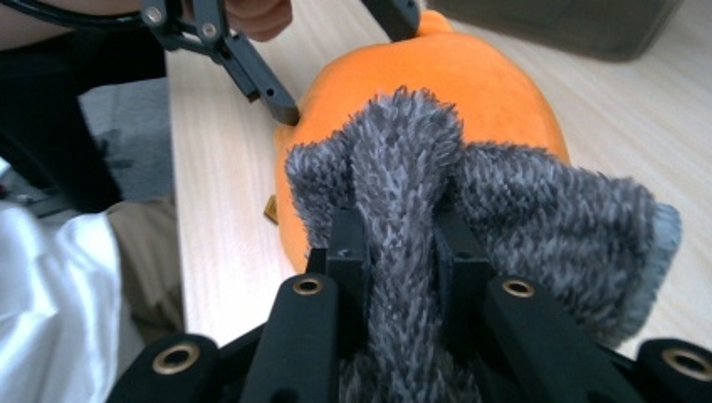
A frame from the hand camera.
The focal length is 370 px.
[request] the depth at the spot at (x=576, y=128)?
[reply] ~24.3 cm
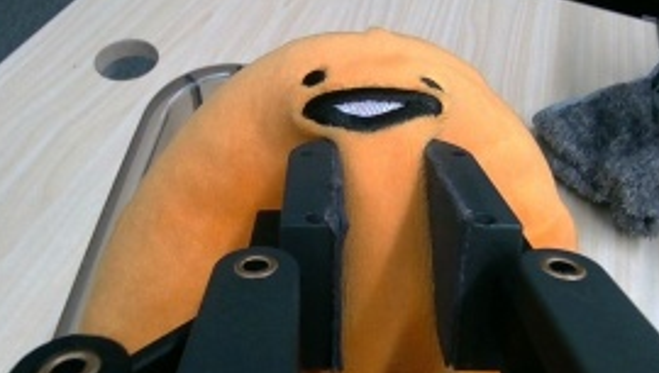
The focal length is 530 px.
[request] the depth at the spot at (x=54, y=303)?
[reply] ~30.0 cm
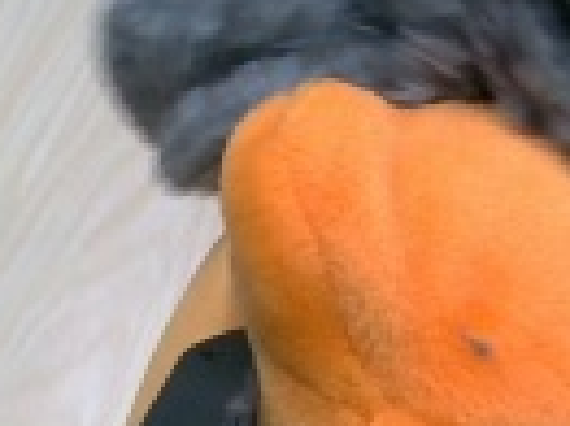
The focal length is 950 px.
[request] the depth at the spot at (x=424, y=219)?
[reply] ~8.8 cm
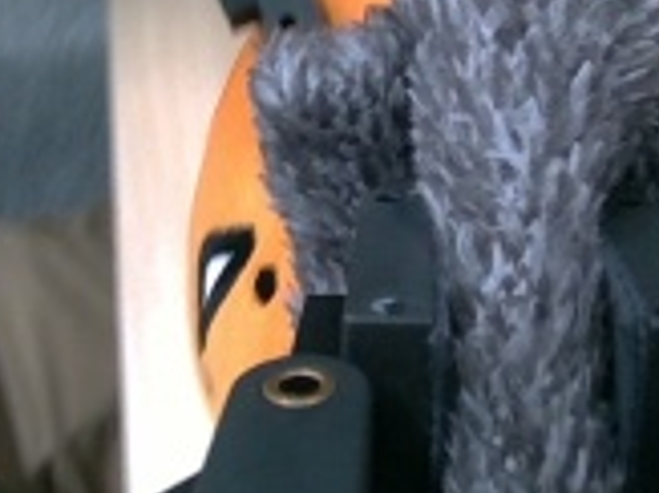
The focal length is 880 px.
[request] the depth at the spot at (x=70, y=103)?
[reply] ~140.6 cm
